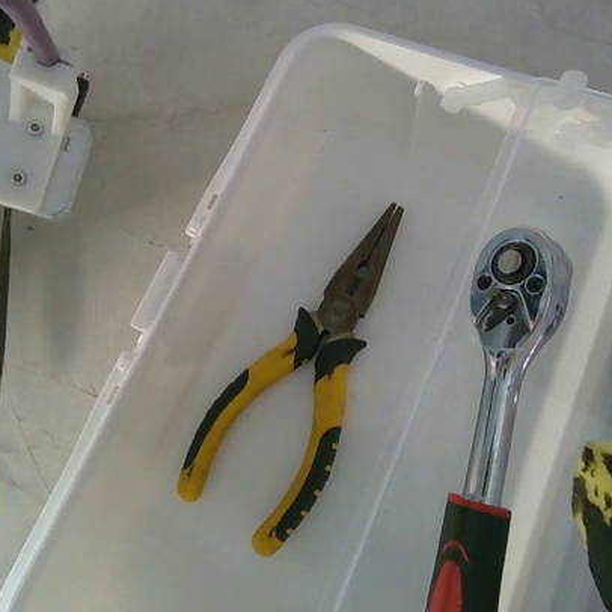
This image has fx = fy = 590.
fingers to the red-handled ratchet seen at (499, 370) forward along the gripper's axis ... 3.0 inches
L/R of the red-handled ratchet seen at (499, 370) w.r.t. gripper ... Right
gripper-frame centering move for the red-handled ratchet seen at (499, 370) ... Right: 2.7 inches; down: 1.5 inches
